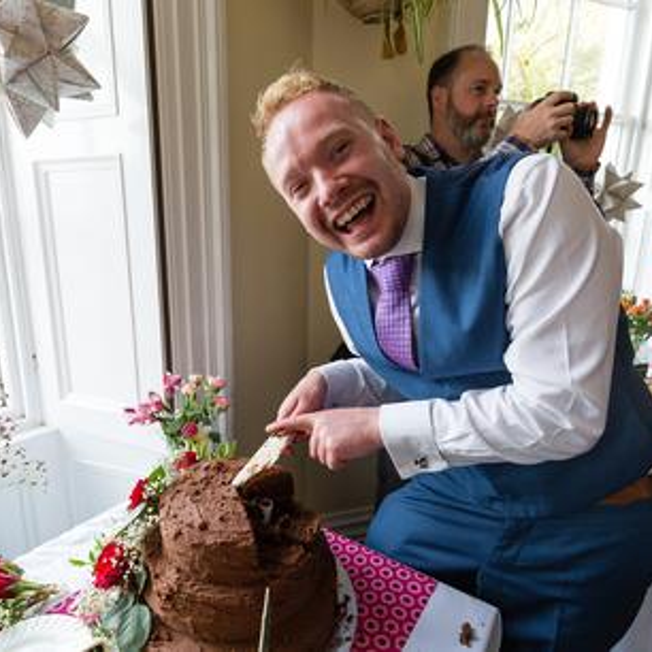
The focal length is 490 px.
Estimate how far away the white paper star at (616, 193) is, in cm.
185.4
